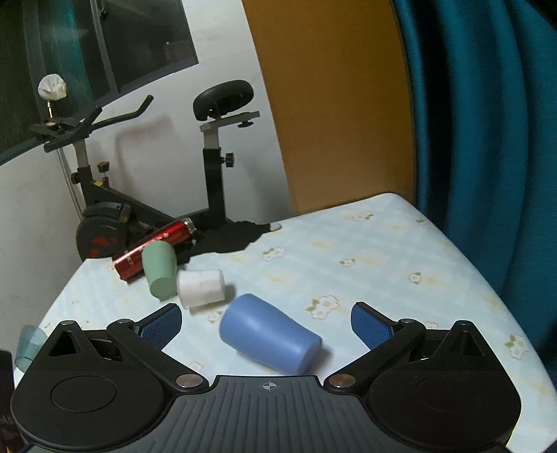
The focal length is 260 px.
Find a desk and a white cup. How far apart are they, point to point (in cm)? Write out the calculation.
Desk: pixel (383, 265), depth ≈ 36.9 cm
White cup: pixel (202, 288), depth ≈ 36.3 cm
Gap in the image plane ≈ 27.2 cm
Depth gap = 36.9 - 36.3 = 0.6 cm
Total distance = sqrt(gap in the image plane^2 + depth gap^2) = sqrt(27.2^2 + 0.6^2) = 27.2 cm
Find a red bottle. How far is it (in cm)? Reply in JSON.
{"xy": [167, 237], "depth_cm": 51.1}
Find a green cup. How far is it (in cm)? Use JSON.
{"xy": [159, 272], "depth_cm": 41.0}
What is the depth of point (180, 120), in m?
0.994
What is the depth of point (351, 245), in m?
0.429
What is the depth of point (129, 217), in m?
0.930
